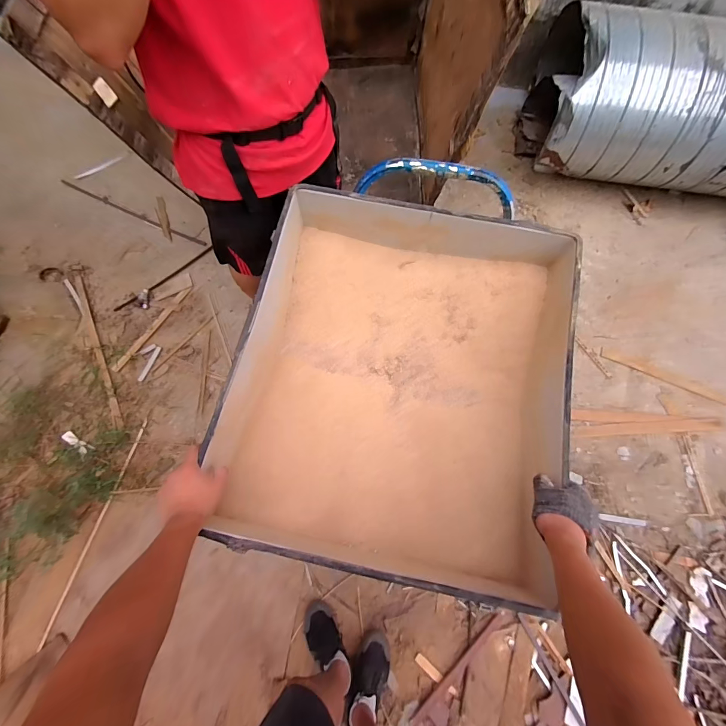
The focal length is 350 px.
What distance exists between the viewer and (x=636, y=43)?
126.5cm

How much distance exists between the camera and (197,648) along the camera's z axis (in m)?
1.146

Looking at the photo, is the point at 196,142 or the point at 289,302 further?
the point at 289,302

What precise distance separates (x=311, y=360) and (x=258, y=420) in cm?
19.1

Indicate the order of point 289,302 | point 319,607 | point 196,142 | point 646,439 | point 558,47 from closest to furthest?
point 196,142
point 289,302
point 319,607
point 646,439
point 558,47

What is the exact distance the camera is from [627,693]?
0.993 ft

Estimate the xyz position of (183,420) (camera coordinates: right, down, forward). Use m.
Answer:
(-0.693, 0.222, 1.365)

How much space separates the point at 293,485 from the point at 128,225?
1525 millimetres

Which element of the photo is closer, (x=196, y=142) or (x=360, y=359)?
(x=196, y=142)

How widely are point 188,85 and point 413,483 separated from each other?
0.854 m

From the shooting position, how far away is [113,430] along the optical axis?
1329 millimetres

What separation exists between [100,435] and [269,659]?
38.91 inches

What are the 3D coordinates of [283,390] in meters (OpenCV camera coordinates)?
(-0.186, 0.066, 0.825)

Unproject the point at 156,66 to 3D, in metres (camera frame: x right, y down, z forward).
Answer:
(-0.332, -0.476, 0.567)

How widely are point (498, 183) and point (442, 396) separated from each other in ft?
1.675

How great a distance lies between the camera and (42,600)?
118.4cm

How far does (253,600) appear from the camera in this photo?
1193 millimetres

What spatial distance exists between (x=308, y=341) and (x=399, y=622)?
0.989 m

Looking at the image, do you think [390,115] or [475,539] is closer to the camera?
[475,539]

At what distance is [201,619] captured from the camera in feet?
3.831

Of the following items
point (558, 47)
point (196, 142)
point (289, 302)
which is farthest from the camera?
point (558, 47)

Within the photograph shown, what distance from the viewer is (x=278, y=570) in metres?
1.215

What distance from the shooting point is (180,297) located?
152.4cm
